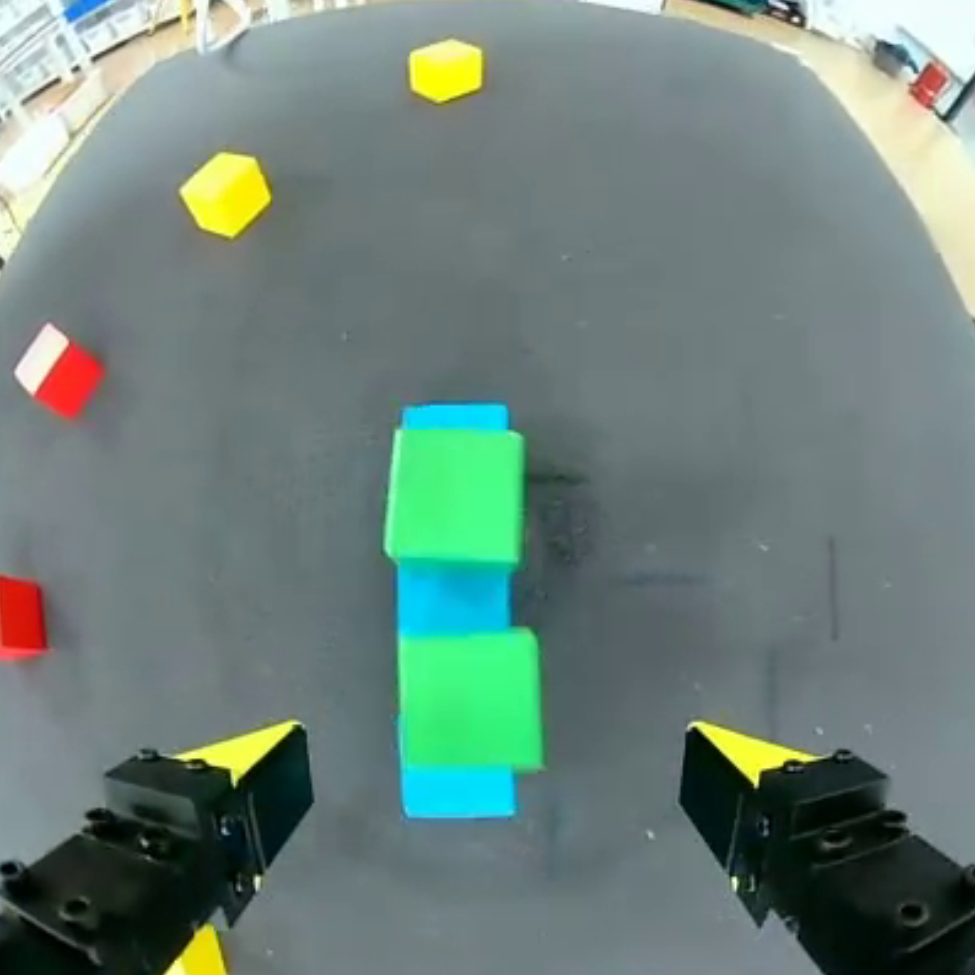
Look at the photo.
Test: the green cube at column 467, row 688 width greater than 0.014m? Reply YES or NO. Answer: YES
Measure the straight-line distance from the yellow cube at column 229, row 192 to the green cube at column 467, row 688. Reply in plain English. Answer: In the real scene, the yellow cube at column 229, row 192 and the green cube at column 467, row 688 are separated by 0.245m, point to point.
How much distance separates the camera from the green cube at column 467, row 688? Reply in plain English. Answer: Looking through the camera, the green cube at column 467, row 688 is about 0.106m away.
